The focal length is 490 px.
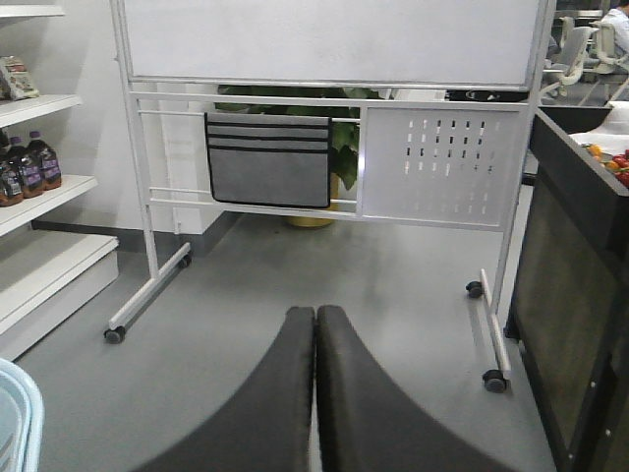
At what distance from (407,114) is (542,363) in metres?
0.748

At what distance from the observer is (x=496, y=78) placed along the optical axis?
1296mm

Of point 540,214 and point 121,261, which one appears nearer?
point 540,214

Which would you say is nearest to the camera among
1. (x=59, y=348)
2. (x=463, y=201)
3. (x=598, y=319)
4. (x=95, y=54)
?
(x=598, y=319)

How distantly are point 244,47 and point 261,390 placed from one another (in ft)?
4.677

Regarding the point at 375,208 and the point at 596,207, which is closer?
the point at 596,207

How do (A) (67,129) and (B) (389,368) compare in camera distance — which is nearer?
(B) (389,368)

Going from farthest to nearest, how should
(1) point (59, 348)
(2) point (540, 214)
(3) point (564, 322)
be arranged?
(1) point (59, 348)
(2) point (540, 214)
(3) point (564, 322)

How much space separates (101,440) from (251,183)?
820 millimetres

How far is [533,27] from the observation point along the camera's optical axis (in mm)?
1236

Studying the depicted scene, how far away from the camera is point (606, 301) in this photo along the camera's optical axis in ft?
2.976

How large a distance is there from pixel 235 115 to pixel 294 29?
304 mm

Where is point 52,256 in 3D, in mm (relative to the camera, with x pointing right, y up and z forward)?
(-953, -128, 1801)

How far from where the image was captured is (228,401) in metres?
0.075

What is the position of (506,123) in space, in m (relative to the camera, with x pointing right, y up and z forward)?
(0.530, 0.267, 1.335)

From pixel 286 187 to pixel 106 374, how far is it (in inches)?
30.82

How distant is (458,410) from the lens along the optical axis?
132.6 centimetres

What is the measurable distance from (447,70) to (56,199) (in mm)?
1316

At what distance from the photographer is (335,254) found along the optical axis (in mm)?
2158

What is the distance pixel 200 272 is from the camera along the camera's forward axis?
202.0 cm

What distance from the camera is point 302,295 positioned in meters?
1.856

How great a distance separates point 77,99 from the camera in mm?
1723

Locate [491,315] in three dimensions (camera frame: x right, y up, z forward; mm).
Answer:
(569, -298, 1549)
